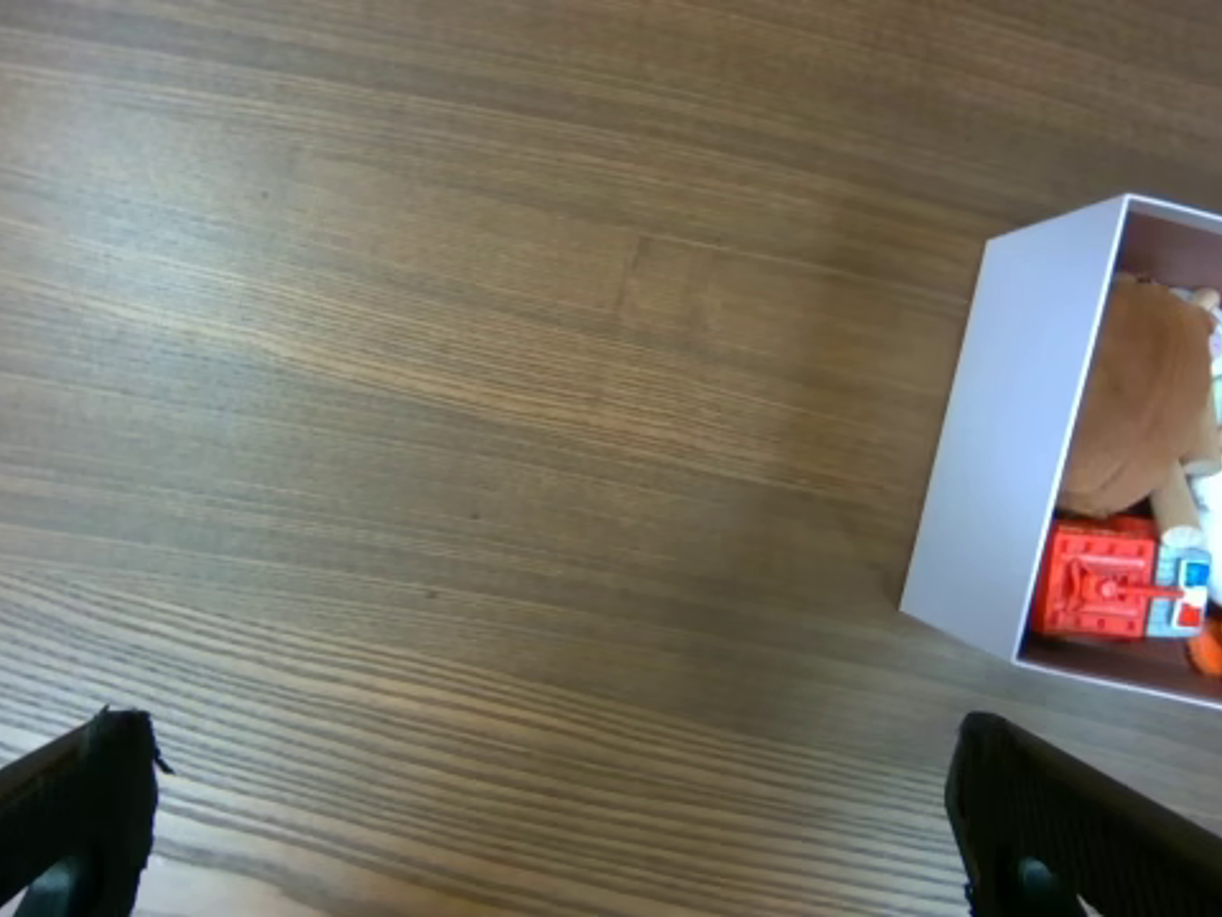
Query: Check the length of the brown plush at <1144, 411>. In inches, please.
Result: 3.6 in
Query: What's the depth of the brown plush at <1144, 411> in this frame? In inches, please.
Result: 13.0 in
